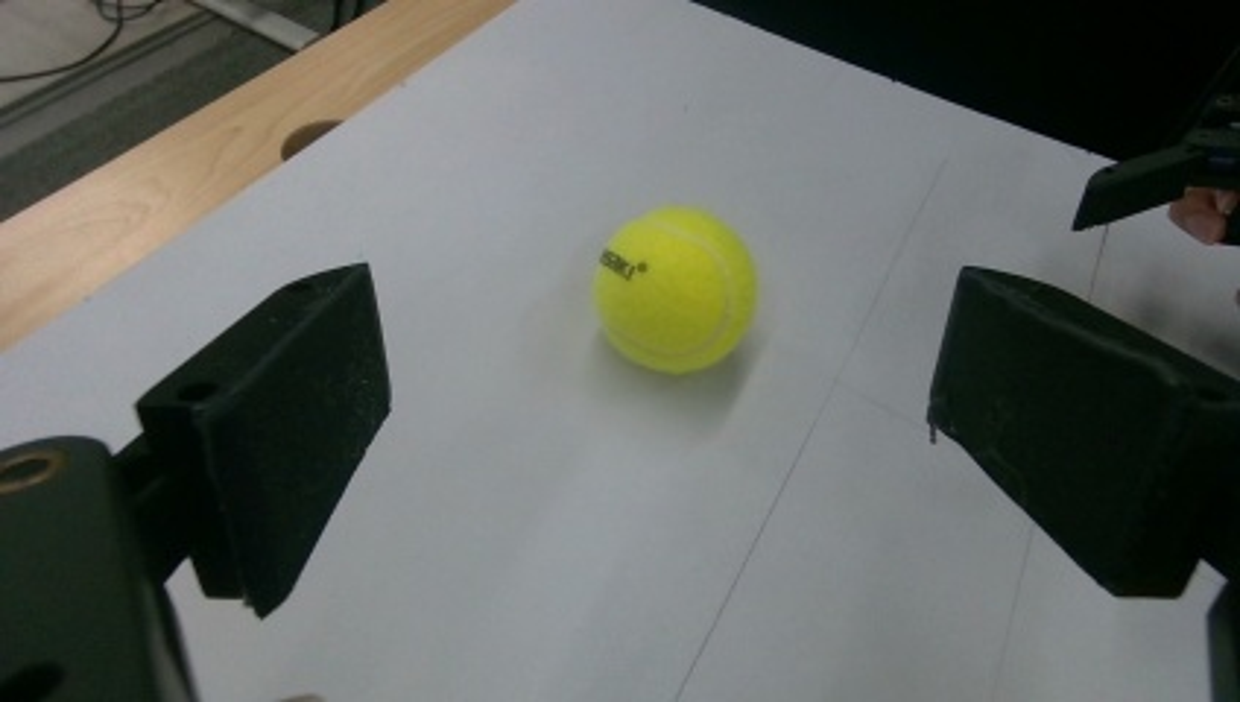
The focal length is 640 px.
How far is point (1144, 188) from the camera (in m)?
0.24
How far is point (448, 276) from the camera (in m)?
0.30
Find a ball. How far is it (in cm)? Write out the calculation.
Position in the image: (674, 288)
Opposite edges: (675, 206), (675, 372)
Apparent size = 372 − 206 = 166 px
True size ≈ 6.5 cm
Distance from the camera = focal length × true size ÷ apparent size = 640 × 6.5 ÷ 166 = 25.1 cm
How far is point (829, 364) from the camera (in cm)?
28.8
